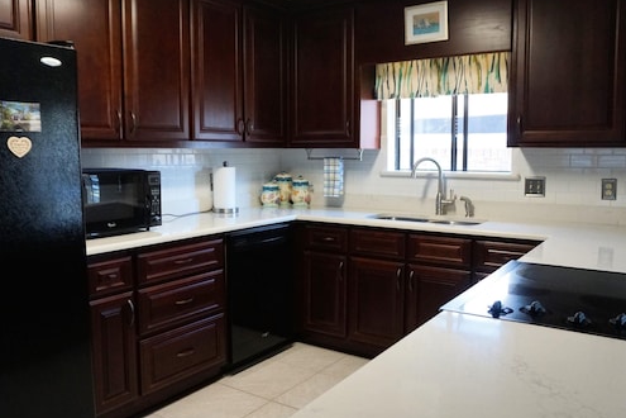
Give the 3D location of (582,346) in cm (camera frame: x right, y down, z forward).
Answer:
(60, 30, 119)

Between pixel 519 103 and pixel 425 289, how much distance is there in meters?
1.16

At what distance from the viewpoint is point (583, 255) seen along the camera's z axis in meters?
2.18

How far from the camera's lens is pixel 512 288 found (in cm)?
167

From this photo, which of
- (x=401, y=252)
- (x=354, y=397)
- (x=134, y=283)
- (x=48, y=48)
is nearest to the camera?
(x=354, y=397)

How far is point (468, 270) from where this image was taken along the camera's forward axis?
9.56ft

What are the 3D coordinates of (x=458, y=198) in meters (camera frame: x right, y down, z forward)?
(0.95, -0.07, 3.50)

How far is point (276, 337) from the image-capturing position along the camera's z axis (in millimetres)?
3452

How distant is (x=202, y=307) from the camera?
9.61ft

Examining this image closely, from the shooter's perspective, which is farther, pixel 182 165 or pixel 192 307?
pixel 182 165

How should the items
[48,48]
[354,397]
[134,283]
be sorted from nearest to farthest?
[354,397] < [48,48] < [134,283]

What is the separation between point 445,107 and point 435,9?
0.69m

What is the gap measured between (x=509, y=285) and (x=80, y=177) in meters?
1.62

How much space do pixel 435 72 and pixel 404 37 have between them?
34 cm

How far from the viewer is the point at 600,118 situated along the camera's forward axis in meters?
2.76

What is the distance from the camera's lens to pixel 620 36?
2666mm

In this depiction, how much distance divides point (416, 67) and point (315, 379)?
2.06 metres

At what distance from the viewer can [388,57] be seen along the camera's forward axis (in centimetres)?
340

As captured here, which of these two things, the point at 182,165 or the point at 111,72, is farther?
the point at 182,165

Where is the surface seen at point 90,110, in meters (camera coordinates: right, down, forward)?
(-1.07, -0.47, 2.61)

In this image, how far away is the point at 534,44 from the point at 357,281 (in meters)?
1.68

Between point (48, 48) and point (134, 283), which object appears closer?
point (48, 48)

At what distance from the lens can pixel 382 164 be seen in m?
3.83
